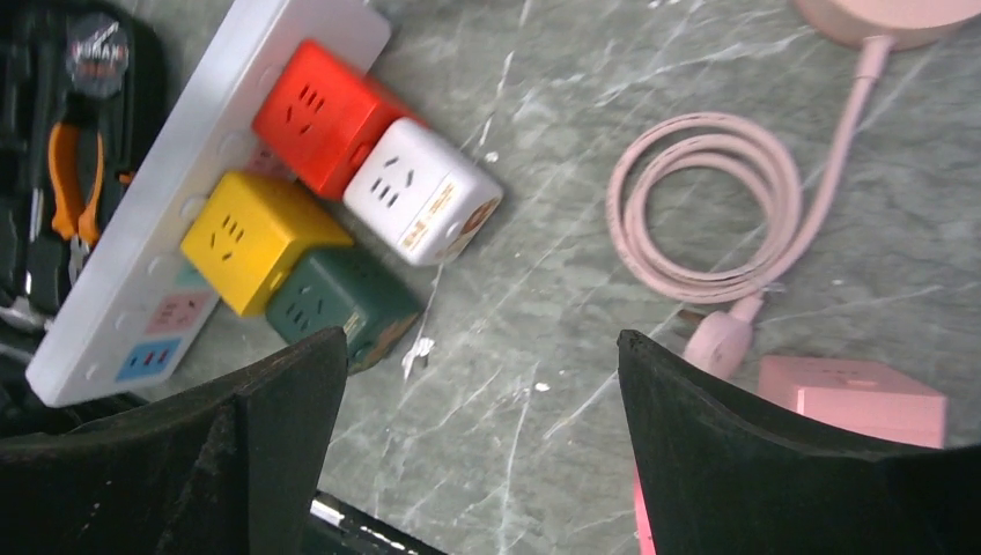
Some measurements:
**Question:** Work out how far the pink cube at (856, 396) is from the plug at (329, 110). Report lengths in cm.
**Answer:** 27.8

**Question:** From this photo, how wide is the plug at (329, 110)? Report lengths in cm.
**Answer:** 6.2

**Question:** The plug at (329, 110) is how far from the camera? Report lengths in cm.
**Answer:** 25.3

